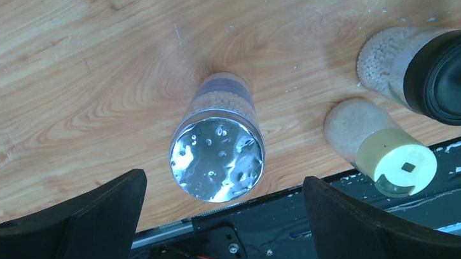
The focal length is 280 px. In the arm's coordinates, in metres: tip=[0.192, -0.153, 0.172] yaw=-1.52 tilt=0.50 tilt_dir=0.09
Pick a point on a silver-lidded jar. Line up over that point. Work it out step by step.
Silver-lidded jar: at (216, 155)
Going straight down, the gripper lands at: (223, 165)
Offset right in the picture ≈ -0.005 m
Offset up in the picture ≈ 0.006 m
Picture right, in the arm's axes = (cos(yaw), sin(yaw)) = (cos(-1.52), sin(-1.52)) = (0.051, -0.999)
Picture up, in the arm's axes = (-sin(yaw), cos(yaw)) = (0.999, 0.051)
Move = offset right × picture right + offset up × picture up = -0.005 × (0.051, -0.999) + 0.006 × (0.999, 0.051) = (0.006, 0.005) m
Goal = tip + move = (0.192, -0.153) + (0.006, 0.005) = (0.198, -0.148) m
Length of the move = √(0.006² + 0.005²) = 0.008 m
Lined up before moving (within 0.02 m)? 0.008 < 0.02, so yes
